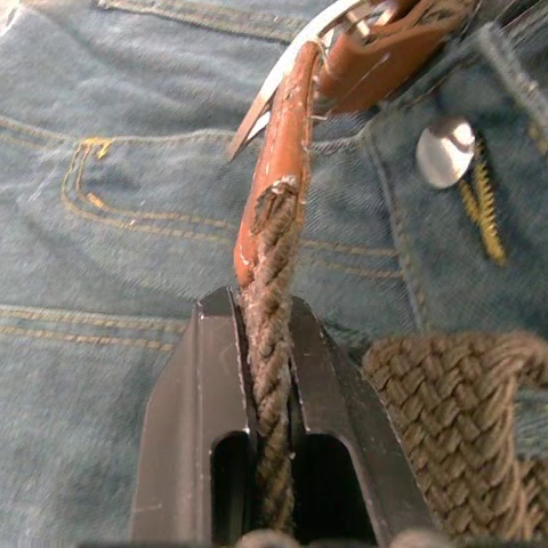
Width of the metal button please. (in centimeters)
around 1.4 centimetres
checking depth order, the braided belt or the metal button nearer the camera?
the braided belt
